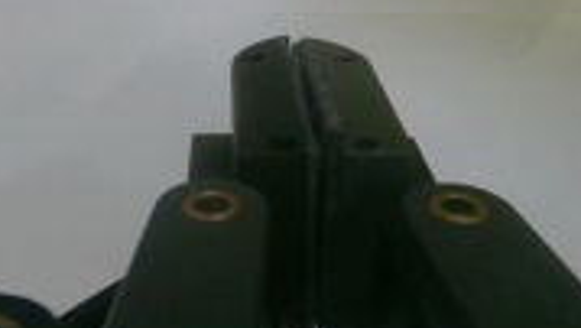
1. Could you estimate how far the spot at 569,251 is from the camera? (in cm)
15.2 centimeters
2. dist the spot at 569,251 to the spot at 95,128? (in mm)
102 millimeters
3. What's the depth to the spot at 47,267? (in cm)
13.1 centimeters
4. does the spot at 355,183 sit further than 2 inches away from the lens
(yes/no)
Yes
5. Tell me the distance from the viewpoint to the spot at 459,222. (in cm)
7.8 centimeters
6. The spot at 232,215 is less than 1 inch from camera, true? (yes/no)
No
